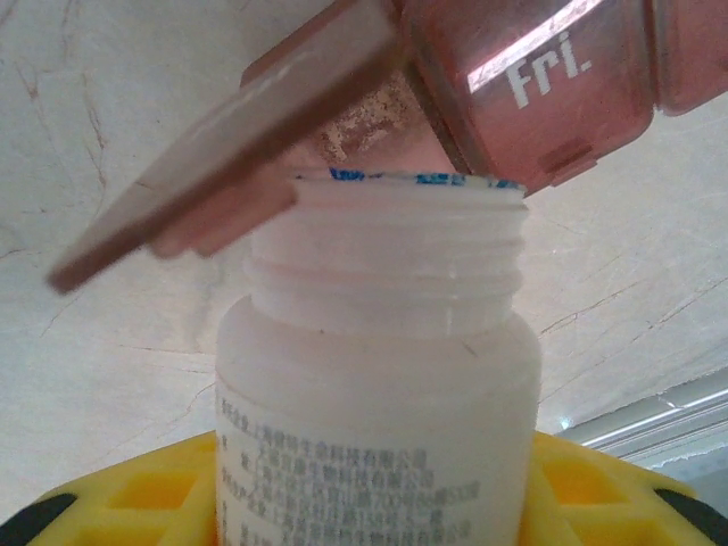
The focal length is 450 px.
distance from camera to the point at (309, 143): 8 cm.
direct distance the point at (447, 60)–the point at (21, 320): 12 cm.
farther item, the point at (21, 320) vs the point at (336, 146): The point at (21, 320).
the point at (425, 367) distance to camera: 5 cm.
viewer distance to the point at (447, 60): 6 cm.
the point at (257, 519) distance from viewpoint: 6 cm.
